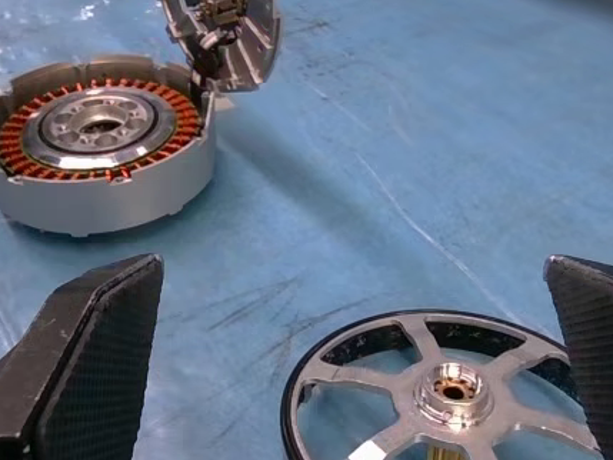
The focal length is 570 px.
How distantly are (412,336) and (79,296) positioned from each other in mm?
105

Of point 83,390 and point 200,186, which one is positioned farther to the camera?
point 200,186

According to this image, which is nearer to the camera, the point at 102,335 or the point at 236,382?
the point at 102,335

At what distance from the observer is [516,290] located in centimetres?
20.1

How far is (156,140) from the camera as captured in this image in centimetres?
21.1

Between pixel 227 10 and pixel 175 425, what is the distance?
146 mm

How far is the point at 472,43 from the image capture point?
0.355m

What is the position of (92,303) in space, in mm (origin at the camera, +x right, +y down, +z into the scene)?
(-30, 10, 77)

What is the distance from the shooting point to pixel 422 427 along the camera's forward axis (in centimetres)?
12.8

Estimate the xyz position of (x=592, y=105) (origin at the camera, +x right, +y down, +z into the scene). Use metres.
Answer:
(0.153, -0.067, 0.304)

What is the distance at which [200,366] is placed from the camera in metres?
0.171

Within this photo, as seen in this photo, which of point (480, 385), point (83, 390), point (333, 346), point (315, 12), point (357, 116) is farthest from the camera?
point (315, 12)

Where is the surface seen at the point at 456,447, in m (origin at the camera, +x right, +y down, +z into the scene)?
(0.033, 0.048, 0.125)

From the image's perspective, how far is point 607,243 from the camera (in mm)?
222

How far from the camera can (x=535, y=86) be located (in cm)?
31.7

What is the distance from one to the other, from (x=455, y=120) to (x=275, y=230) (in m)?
0.122

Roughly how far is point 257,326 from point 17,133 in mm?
123

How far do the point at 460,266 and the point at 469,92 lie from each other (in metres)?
0.137

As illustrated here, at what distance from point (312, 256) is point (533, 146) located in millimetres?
133

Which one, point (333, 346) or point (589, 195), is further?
point (589, 195)

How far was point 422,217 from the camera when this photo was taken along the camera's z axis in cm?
22.7

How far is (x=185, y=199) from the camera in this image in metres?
0.210

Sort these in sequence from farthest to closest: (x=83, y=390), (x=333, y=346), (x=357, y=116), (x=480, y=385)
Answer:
(x=357, y=116) > (x=333, y=346) > (x=480, y=385) > (x=83, y=390)
